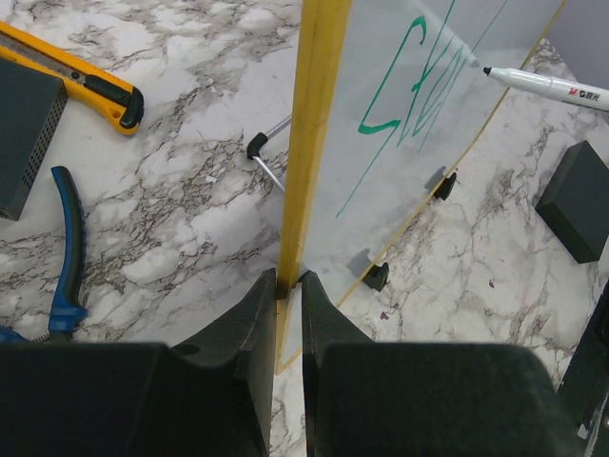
Q1. Along the tool's pointing axis, how far past the tip is the yellow utility knife near (112, 97) in mm? Roughly is fine. Reply in plain English.
A1. 170 mm.

Q2. Tell me how much farther the gripper must advance to line up with the whiteboard near (415, 97). (Unit: mm) Roughly is fine. Reply in plain English.
A2. About 37 mm.

Q3. Relative to my fingertips, how far to the side is the yellow utility knife near (112, 97) in mm? Roughly is fine. Reply in plain English.
A3. From here, 137 mm to the left.

Q4. Say how far the tool tip is from the marker near (557, 89). (Unit: mm) Roughly is fine. Reply in plain English.
A4. The marker near (557, 89) is 157 mm away.

Q5. side-to-side offset of the whiteboard near (415, 97) from fingertips
(Unit: mm) Roughly is fine. Reply in plain English.
A5. Best guess: 44 mm to the right.

